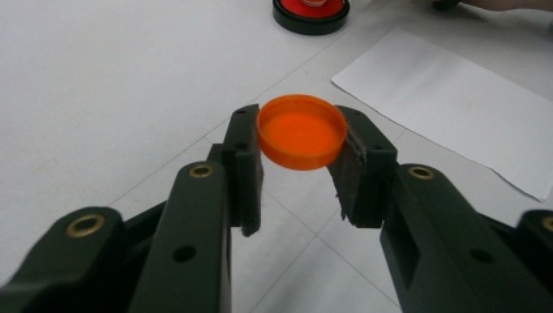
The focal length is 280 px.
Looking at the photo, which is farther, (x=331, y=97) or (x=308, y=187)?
(x=331, y=97)

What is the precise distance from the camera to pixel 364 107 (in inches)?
7.95

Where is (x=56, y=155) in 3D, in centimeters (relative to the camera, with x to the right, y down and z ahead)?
(-13.2, -0.1, 16.8)

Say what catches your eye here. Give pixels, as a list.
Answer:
- orange cap (301, 132)

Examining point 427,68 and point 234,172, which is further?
point 427,68

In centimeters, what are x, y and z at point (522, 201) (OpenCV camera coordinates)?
(14.6, 2.7, 16.6)

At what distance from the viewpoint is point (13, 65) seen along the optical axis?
0.208 metres

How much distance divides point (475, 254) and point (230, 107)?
168 millimetres

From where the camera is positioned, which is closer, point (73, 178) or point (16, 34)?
point (73, 178)

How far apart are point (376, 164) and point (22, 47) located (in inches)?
11.02

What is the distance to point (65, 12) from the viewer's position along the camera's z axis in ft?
0.811

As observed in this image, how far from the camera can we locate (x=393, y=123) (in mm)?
195

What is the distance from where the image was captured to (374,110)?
201mm

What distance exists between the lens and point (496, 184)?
6.77 inches

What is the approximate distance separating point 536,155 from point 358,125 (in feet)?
0.568

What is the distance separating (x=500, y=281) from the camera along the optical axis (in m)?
0.046

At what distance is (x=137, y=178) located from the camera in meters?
0.163
